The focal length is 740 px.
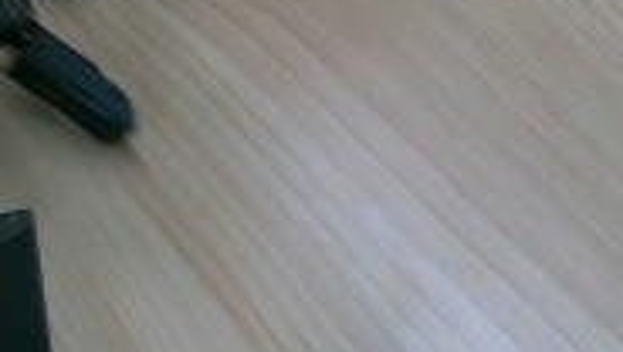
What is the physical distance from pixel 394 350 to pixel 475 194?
0.052 meters

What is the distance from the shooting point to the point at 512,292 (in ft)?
0.635

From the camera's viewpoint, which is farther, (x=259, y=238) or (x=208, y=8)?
(x=208, y=8)

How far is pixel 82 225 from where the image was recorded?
226 millimetres

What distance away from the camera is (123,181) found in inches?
9.14

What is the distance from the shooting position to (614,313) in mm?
187

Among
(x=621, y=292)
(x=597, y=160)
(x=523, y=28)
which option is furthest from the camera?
(x=523, y=28)

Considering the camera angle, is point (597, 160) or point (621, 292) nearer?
point (621, 292)

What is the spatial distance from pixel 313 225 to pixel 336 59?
0.205 feet

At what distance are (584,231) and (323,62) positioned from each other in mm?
100

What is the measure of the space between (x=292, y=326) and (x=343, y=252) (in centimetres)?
2.6

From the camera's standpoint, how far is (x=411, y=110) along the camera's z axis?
0.754ft

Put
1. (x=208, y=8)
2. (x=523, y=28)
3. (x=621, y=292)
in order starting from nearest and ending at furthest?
1. (x=621, y=292)
2. (x=523, y=28)
3. (x=208, y=8)

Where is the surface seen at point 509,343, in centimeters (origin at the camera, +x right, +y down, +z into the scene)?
(5.1, 4.3, 18.7)

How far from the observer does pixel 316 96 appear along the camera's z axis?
238mm

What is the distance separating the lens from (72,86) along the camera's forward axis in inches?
8.73

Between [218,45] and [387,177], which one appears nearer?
[387,177]

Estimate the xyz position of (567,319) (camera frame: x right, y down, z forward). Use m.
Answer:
(0.066, 0.037, 0.188)

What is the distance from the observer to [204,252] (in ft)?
0.703

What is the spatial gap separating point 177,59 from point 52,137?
0.161 ft

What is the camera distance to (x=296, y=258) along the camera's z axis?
0.209 m

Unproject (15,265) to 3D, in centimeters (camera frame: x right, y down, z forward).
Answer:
(-3.1, 1.0, 7.9)

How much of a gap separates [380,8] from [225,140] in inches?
2.85
